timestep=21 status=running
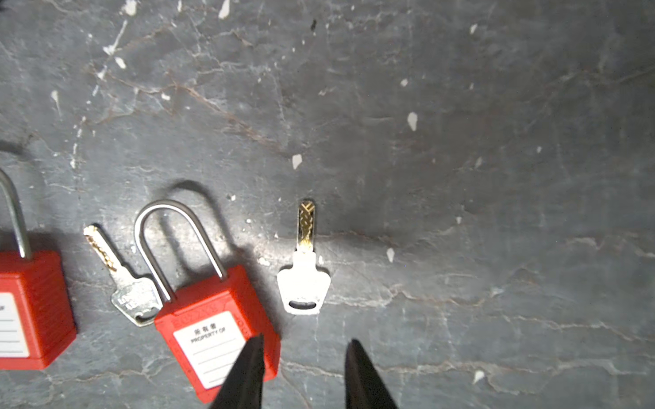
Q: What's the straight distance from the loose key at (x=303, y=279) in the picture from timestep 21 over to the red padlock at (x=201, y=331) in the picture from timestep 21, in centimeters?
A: ~4.8cm.
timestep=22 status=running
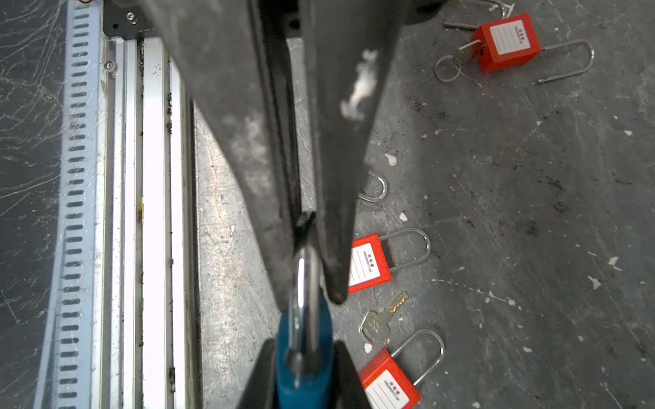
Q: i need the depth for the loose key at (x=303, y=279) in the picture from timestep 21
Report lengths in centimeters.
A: ~14.4cm.
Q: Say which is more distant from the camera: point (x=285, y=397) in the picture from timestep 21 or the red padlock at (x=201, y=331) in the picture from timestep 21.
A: Point (x=285, y=397) in the picture from timestep 21.
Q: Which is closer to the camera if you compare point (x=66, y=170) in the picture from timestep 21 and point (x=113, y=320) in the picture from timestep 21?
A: Point (x=66, y=170) in the picture from timestep 21.
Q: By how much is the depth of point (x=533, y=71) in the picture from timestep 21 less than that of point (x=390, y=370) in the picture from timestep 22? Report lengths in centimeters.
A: 13.4cm.
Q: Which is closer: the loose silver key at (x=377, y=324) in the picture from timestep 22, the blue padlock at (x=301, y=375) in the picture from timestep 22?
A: The blue padlock.
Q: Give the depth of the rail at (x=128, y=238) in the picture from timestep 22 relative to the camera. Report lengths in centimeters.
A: ~27.8cm.
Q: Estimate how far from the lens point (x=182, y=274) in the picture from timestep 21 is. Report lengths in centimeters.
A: ~14.0cm.
